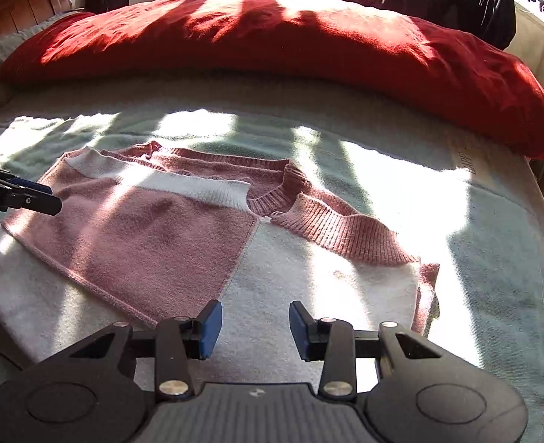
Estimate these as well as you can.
What depth does the camera see the spot at pixel (423, 300) at? Report lengths in centimetres. Answer: 19.8
The spot at pixel (205, 81) — depth? Report lengths in centimetres. Answer: 45.8
What's the depth to the spot at pixel (271, 261)? Report lengths in centimetres. Answer: 21.0
I'm trying to tell which is farther from the camera, the spot at pixel (278, 177) or the spot at pixel (238, 111). Answer: spot at pixel (238, 111)
Check which of the spot at pixel (25, 203) and the spot at pixel (316, 59) is farther from the camera. Answer: spot at pixel (316, 59)
Measure how far the spot at pixel (423, 300) and the spot at pixel (205, 81) are from each other. Report lengths in centimetres. Answer: 48.1
dist the spot at pixel (278, 177) to the spot at pixel (316, 59)? Report lengths in centimetres. Answer: 28.4
